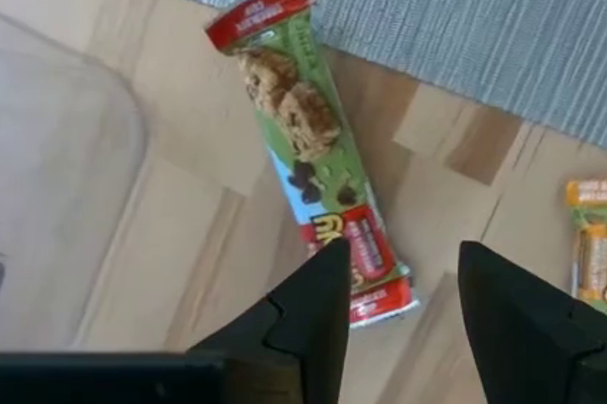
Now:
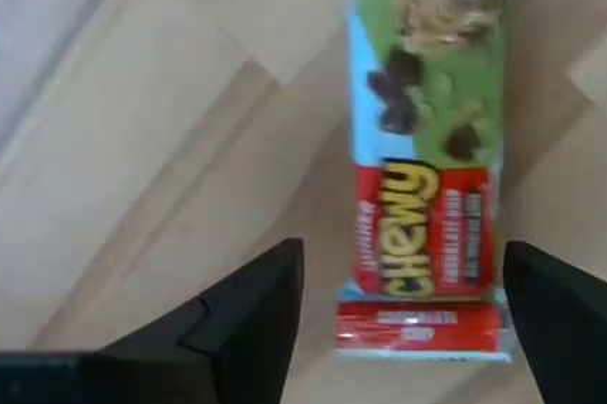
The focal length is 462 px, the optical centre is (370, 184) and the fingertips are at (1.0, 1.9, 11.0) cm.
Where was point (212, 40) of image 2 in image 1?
[202, 185]
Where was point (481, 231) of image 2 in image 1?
[375, 238]
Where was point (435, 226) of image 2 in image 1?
[351, 244]
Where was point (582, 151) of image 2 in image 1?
[418, 177]
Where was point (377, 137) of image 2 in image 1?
[304, 207]
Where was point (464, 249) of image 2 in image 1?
[370, 251]
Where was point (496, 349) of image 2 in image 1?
[412, 301]
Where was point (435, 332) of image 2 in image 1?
[376, 304]
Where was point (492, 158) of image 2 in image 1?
[367, 198]
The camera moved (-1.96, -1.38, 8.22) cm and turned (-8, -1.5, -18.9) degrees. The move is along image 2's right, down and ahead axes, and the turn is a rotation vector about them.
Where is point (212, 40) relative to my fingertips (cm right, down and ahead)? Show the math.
In image 1: (202, 185)
Lens distortion: small
Corrected for the turn = (202, 185) rotated by (8, 1.5, 18.9) degrees = (232, 68)
Disparity in y = 68 − 40 = 28 px
Pixels from centre = 68 − 184 = -116 px
Depth = (focal length × move down − pixels from centre × move ahead) / disparity = (462 × (-1.38) − (-116) × 8.22) / 28 = (-637.56 − (-953.52)) / 28 = 315.96 / 28 = 11.3 cm
Right of the camera = (x − centre x) × depth / focal length = (212 − 370) × 11.3 / 462 = -3.9 cm
Down from the camera = (y − centre y) × depth / focal length = (40 − 184) × 11.3 / 462 = -3.5 cm
From the fingertips = (right, down, depth) − fingertips = (-3.9, -3.5, 11.3) − (1.0, 1.9, 11.0) = (-4.9, -5.4, 0.3) cm
Would the fingertips close on that exact spot? no
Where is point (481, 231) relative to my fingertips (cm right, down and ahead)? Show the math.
In image 1: (375, 238)
Lens distortion: small
Corrected for the turn = (375, 238) rotated by (8, 1.5, 18.9) degrees = (380, 175)
Disparity in x = 380 − 481 = -101 px
Pixels from centre = 380 − 370 = 10 px
Depth = (focal length × move right − pixels from centre × move ahead) / disparity = (462 × (-1.96) − 10 × 8.22) / (-101) = (-905.52 − 82.2) / (-101) = -987.72 / (-101) = 9.8 cm
Right of the camera = (x − centre x) × depth / focal length = (481 − 370) × 9.8 / 462 = 2.4 cm
Down from the camera = (y − centre y) × depth / focal length = (231 − 184) × 9.8 / 462 = 1.0 cm
From the fingertips = (right, down, depth) − fingertips = (2.4, 1.0, 9.8) − (1.0, 1.9, 11.0) = (1.4, -0.9, -1.2) cm
Would the fingertips close on that exact spot? maybe
